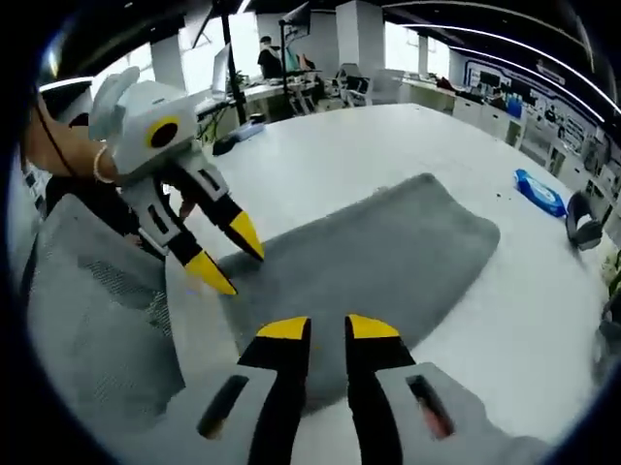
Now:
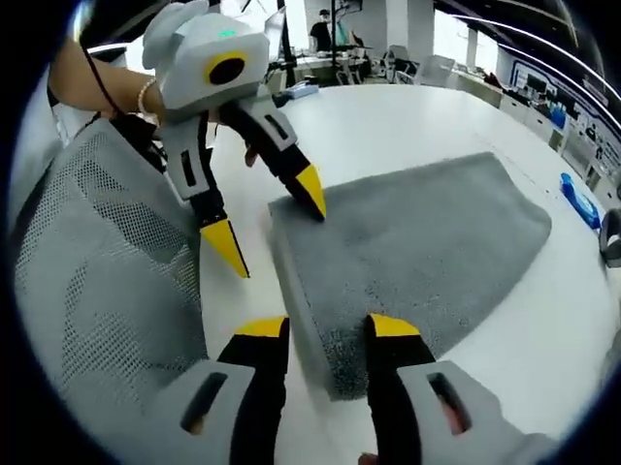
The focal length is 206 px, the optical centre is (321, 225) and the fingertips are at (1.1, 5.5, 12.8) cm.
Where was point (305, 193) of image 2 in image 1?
[241, 239]
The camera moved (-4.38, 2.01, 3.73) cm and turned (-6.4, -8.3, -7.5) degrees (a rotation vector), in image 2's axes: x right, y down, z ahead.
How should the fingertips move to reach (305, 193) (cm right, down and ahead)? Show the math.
Same point in image 1: (241, 239)
Lens distortion: too large to triangulate
Depth by eye ≈ 17.0 cm
Right of the camera = (x - centre x) · depth / focal length = (305 - 321) · 17.0 / 206 = -1.3 cm
Down from the camera = (y - centre y) · depth / focal length = (193 - 225) · 17.0 / 206 = -2.6 cm
Offset = (right, down, depth) - fingertips = (-1.3, -2.6, 17.0) - (1.1, 5.5, 12.8) = (-2.4, -8.1, 4.2) cm
Between the fingers? no
